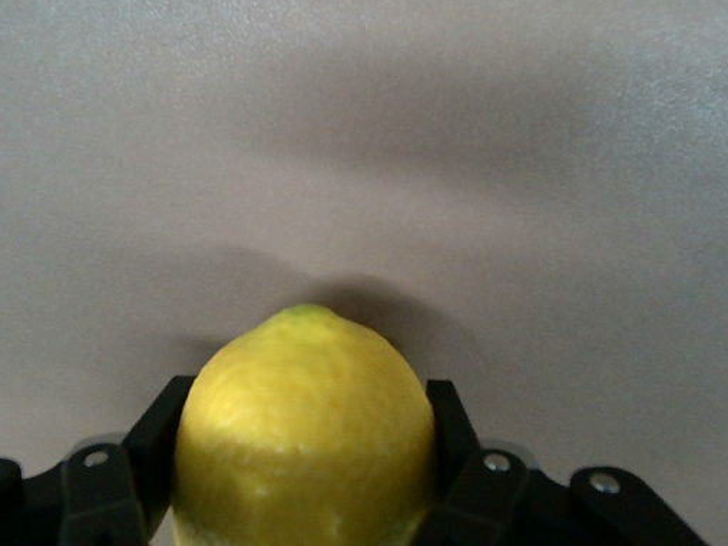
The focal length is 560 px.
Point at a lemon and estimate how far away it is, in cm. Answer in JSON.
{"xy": [305, 437], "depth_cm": 11.1}
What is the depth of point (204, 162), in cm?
14.4
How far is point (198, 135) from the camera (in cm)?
14.2
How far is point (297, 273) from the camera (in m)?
0.150
